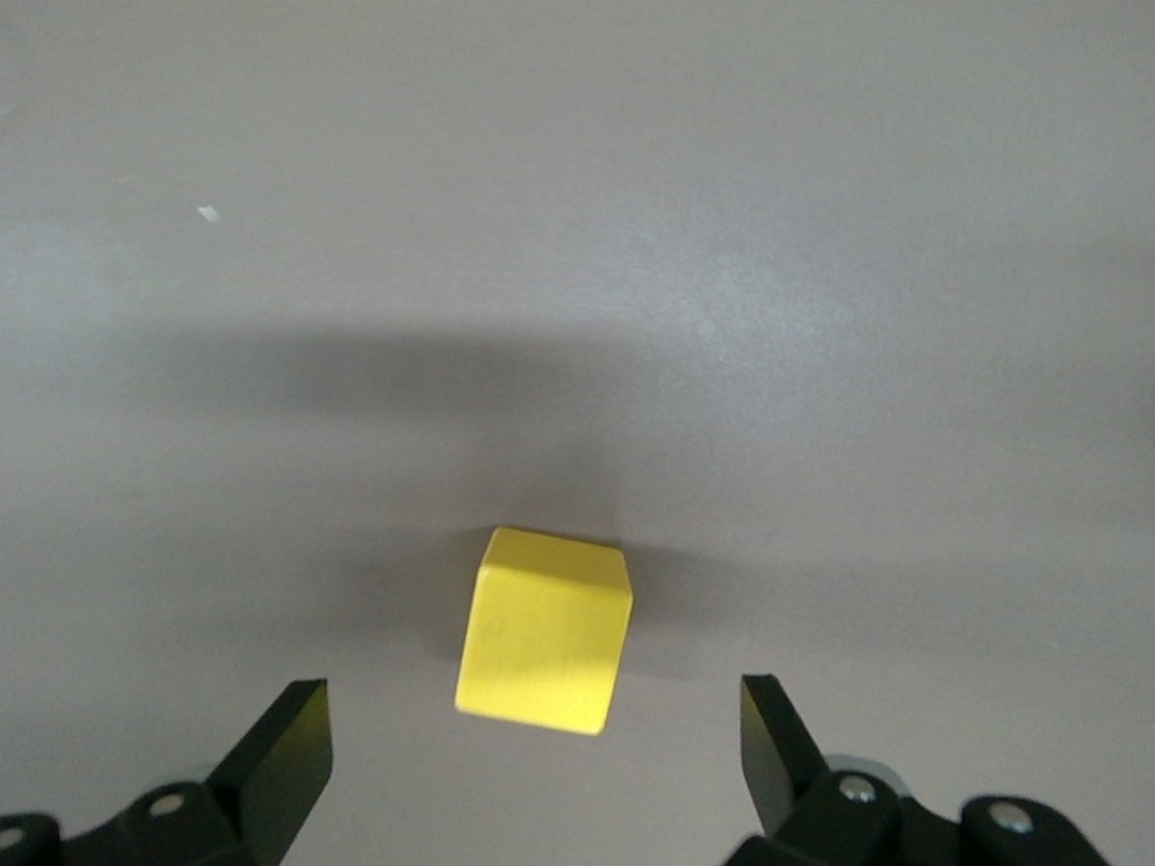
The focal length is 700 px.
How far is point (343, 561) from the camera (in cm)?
26.4
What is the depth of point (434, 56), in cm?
23.9
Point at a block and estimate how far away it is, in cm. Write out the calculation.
Position in the image: (544, 630)
Opposite edges: (528, 724), (565, 536)
Apparent size = √((565 − 528)² + (724 − 536)²) = 192 px
Physical size ≈ 6.5 cm
Depth = focal length × physical size ÷ apparent size = 700 × 6.5 ÷ 192 = 23.7 cm
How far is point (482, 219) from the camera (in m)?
0.247
